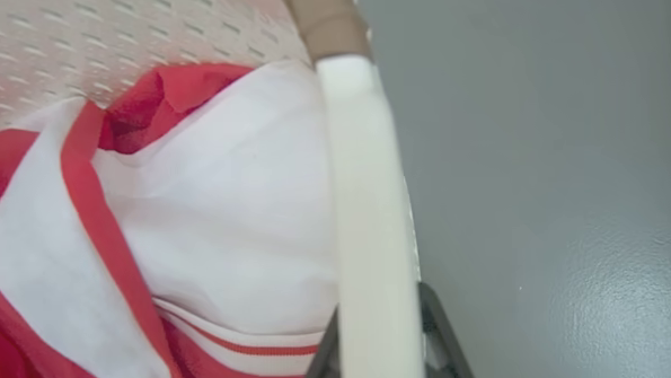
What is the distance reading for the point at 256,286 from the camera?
186 millimetres

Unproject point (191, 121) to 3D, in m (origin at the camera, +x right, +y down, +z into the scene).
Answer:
(-0.051, -0.024, 0.206)

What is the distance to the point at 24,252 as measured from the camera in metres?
0.192

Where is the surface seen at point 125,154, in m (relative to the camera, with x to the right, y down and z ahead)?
(-0.083, -0.014, 0.229)

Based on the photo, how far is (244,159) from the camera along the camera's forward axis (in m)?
0.196

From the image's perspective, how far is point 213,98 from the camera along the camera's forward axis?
206mm

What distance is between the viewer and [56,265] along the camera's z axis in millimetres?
193

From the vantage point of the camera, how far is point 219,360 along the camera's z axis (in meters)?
0.193

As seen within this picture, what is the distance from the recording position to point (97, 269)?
194mm

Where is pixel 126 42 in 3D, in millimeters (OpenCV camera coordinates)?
(-72, -51, 203)

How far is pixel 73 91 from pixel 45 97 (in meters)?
0.012

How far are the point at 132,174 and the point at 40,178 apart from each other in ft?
0.100

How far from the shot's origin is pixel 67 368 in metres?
0.200

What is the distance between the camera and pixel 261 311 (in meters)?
0.183

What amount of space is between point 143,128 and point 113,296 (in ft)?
0.235
